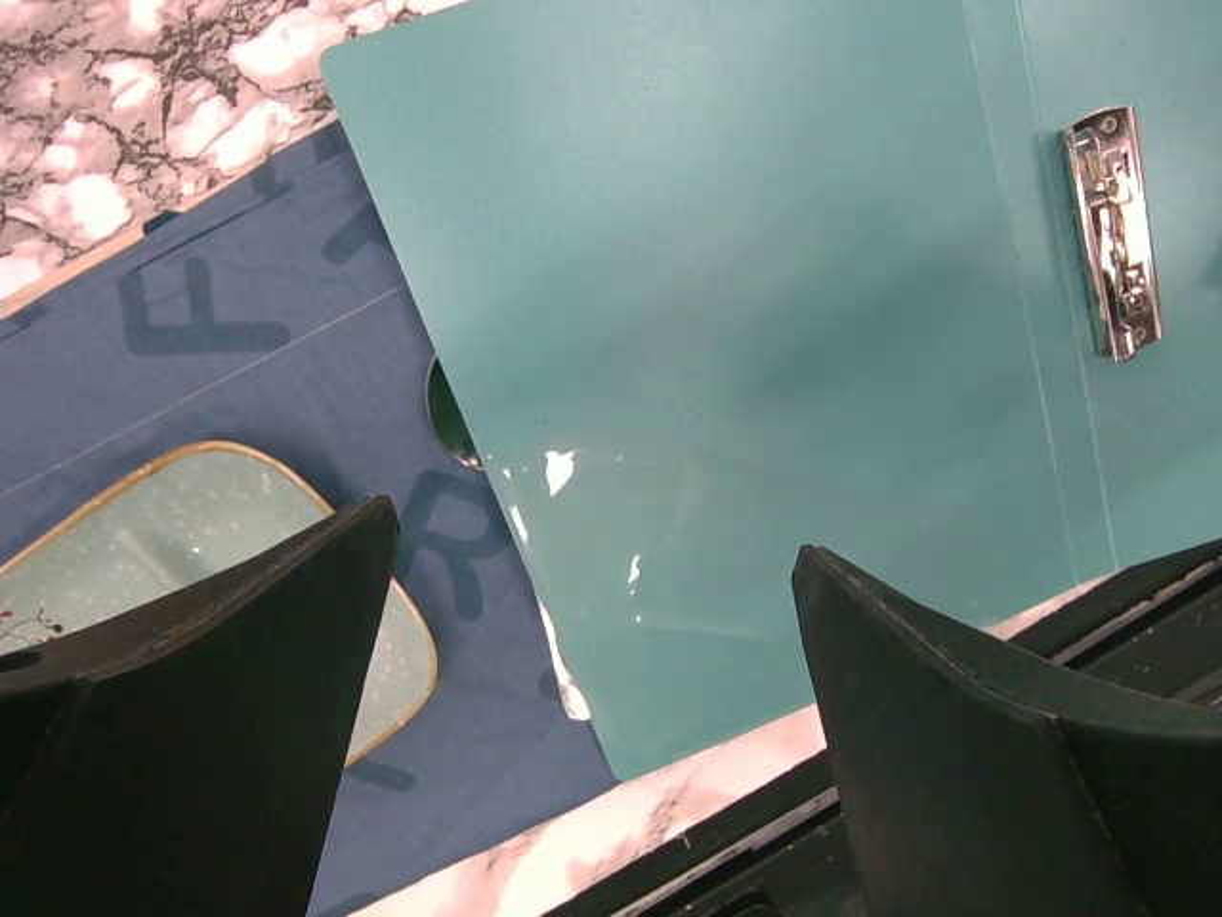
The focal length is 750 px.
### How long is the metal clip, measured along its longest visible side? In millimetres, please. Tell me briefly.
Approximately 100 mm.

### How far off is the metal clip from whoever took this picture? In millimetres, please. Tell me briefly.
Depth: 296 mm.

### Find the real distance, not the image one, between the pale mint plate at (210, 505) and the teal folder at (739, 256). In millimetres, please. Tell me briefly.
Best guess: 224 mm.

